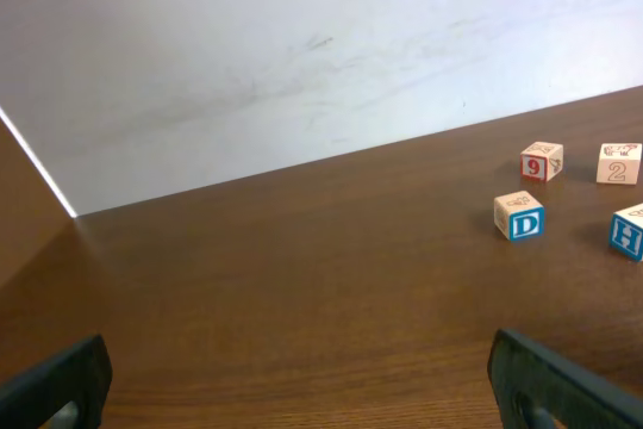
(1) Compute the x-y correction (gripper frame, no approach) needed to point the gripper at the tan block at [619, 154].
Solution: The gripper should go 30.0cm right and 3.5cm down.
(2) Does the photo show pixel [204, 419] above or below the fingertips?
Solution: In the photo, pixel [204, 419] is below the fingertips.
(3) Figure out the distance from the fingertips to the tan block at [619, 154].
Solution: 41.3cm from the fingertips.
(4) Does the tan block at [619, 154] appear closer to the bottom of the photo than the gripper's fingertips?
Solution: No.
